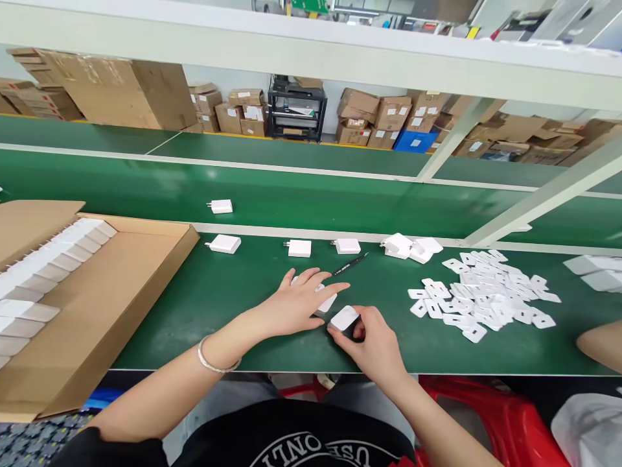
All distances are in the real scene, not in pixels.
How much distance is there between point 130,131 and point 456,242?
1509 mm

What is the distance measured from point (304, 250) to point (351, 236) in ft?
0.424

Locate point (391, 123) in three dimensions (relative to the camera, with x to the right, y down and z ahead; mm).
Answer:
(997, -1793, 2558)

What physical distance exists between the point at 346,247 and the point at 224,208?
0.368 m

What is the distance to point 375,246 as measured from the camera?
532 millimetres

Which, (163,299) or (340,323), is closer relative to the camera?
(340,323)

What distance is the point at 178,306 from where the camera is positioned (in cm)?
38.5

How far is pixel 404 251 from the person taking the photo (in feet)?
1.675

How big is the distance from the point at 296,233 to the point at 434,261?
36.6 centimetres

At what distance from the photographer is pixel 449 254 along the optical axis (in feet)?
1.829

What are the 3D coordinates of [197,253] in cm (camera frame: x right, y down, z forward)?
(-26.4, 6.3, 47.9)

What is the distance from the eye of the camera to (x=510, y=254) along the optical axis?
0.592m

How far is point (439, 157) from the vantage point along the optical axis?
30.54 inches

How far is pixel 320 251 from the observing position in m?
0.510

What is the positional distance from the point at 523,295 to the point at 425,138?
10.310ft

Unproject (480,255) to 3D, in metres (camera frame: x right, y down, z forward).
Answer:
(0.465, 0.081, 0.565)

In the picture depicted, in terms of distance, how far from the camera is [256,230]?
50.2 cm

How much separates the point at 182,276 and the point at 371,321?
0.388 meters

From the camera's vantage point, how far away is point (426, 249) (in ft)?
1.658
